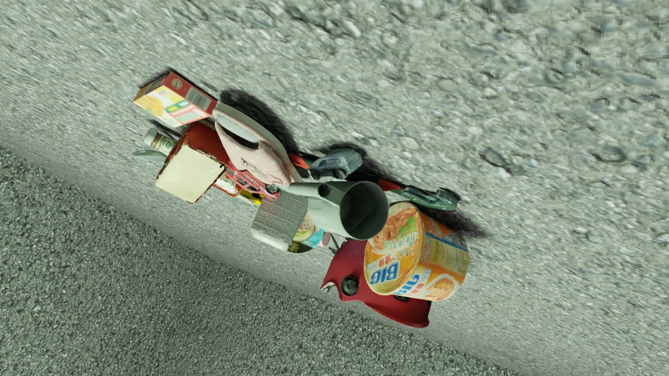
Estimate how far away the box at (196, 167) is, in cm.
82.8
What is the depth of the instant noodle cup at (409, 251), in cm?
77.1
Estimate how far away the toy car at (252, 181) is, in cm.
88.2
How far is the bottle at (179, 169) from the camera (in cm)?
93.5
